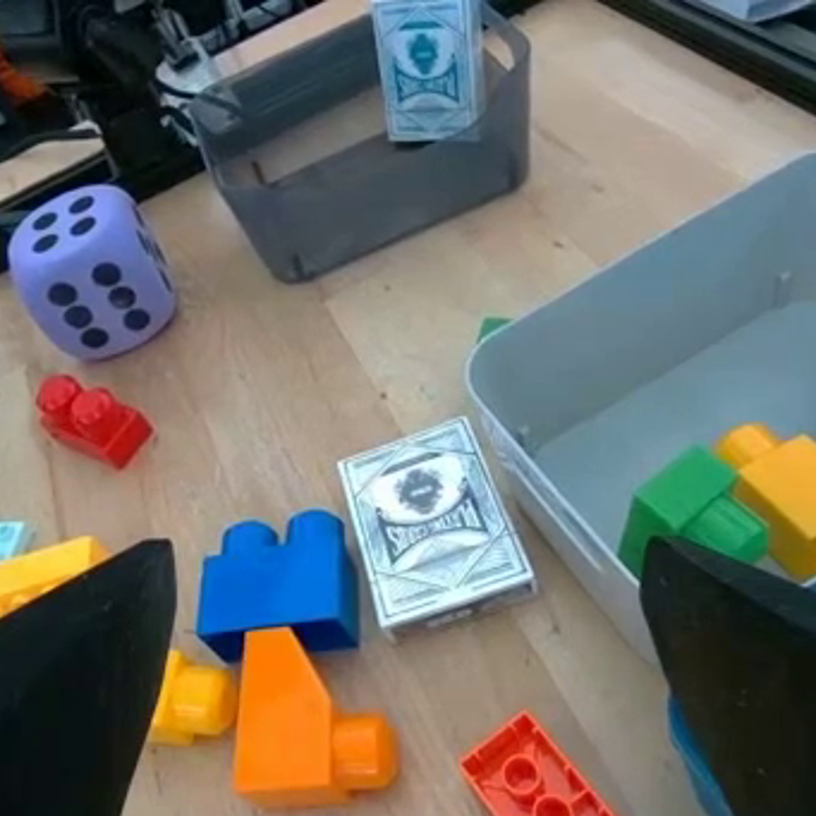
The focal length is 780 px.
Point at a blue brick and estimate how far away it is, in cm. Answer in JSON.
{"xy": [276, 585], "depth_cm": 32.7}
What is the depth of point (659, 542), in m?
0.103
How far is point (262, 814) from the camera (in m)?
0.302
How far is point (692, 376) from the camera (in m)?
0.360
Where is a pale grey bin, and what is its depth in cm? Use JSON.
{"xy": [680, 348], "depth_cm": 35.9}
